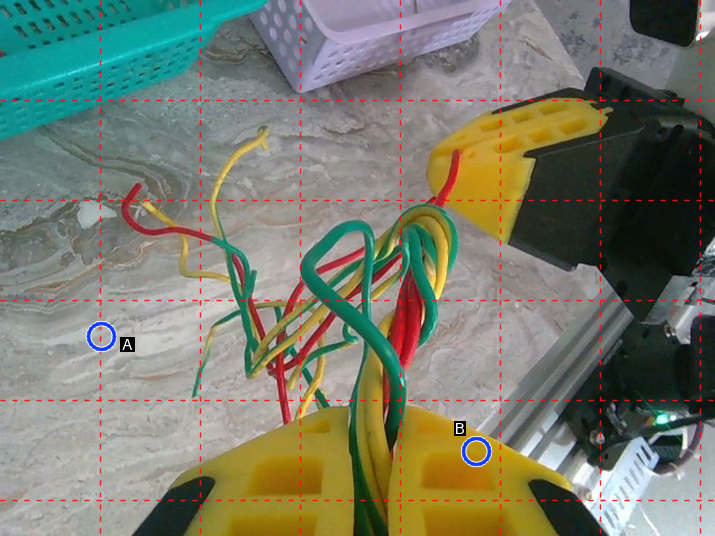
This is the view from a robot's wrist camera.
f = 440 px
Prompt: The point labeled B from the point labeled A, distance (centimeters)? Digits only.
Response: 26.4

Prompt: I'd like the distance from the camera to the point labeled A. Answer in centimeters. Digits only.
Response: 26.5

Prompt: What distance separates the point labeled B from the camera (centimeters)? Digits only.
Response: 7.1

